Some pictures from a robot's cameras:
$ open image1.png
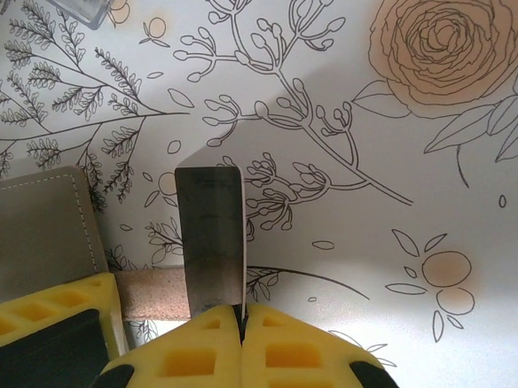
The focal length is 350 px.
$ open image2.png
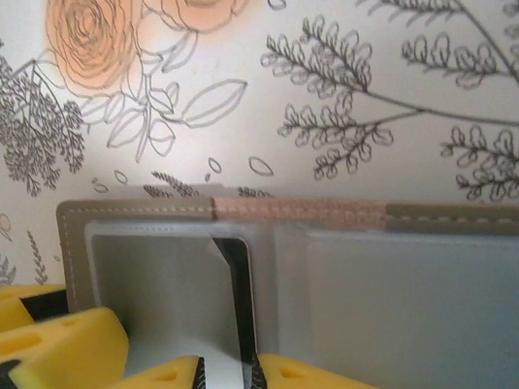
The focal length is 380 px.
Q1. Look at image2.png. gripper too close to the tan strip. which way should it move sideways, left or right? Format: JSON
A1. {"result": "left"}

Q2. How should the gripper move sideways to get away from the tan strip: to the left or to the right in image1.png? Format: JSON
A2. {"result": "right"}

